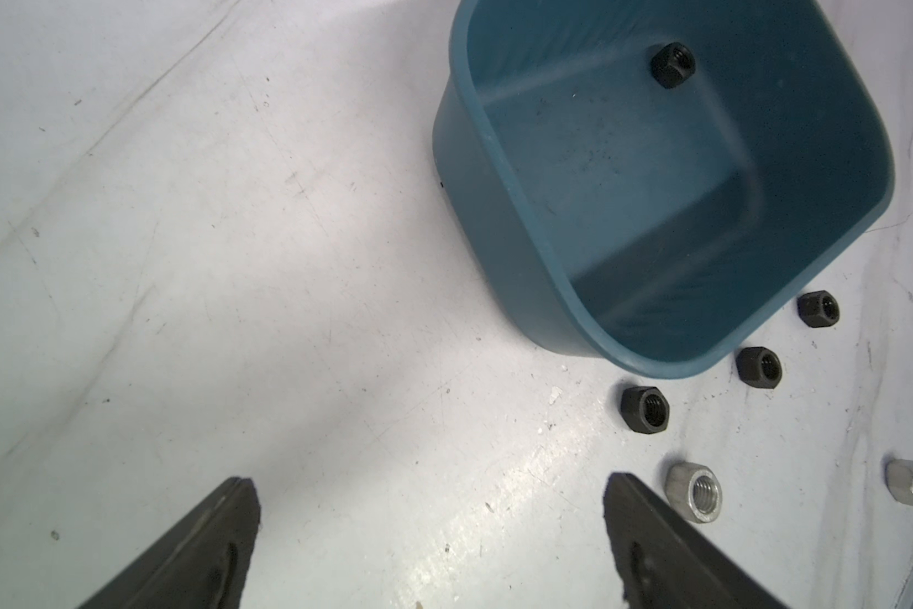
How should the black nut located at (643, 405) be displaced, using the camera's left/right, up/down and forward/back directions, so that it sits where the dark teal storage box located at (654, 211) is?
A: 30 mm to the left / 98 mm up / 38 mm forward
B: 30 mm to the left / 98 mm down / 38 mm forward
C: 30 mm to the right / 98 mm down / 38 mm forward
D: 30 mm to the right / 98 mm up / 38 mm forward
Answer:
D
State which way the silver nut located at (691, 488) must move sideways for it to be horizontally centred in the photo.
A: left
B: right
Answer:
A
Using the silver nut located at (691, 488) as the origin, is the dark teal storage box located at (654, 211) up or down along the image's vertical axis?
A: down
B: up
Answer:
B
